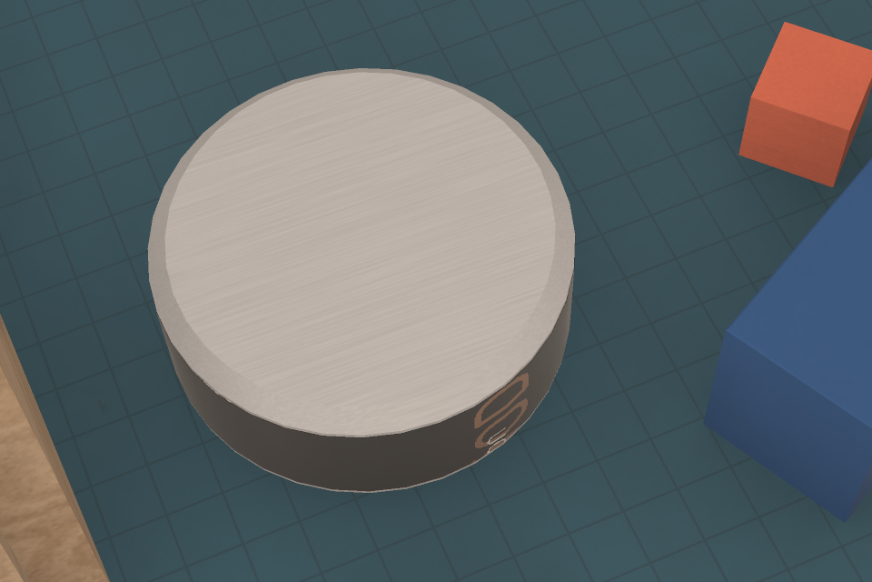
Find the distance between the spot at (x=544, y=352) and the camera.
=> The spot at (x=544, y=352) sits about 358 millimeters away.
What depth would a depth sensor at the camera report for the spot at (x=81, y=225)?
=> 405 millimeters from the camera.
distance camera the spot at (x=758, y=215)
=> Approximately 403 millimeters.
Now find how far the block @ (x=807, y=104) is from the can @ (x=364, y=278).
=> approx 105 millimeters
